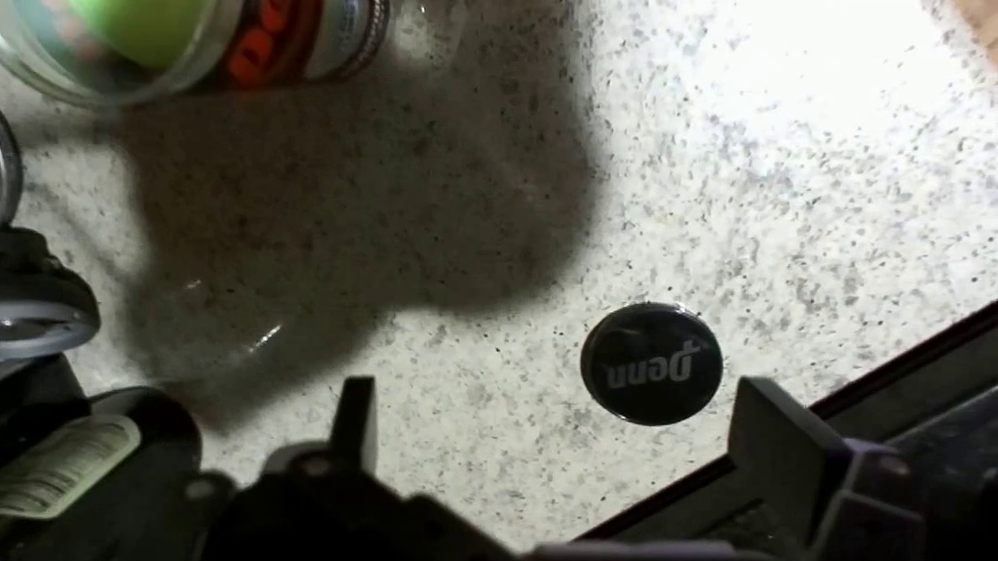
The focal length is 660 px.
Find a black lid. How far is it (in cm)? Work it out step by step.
Location: (652, 364)
Opposite edges: (580, 364), (723, 364)
Apparent span = 723 - 580 = 143 px
Actual span: about 8.0 cm
Distance = focal length * actual span / apparent span = 660 * 8.0 / 143 = 36.9 cm
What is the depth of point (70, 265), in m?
0.453
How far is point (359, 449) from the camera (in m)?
0.126
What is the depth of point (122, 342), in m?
0.467
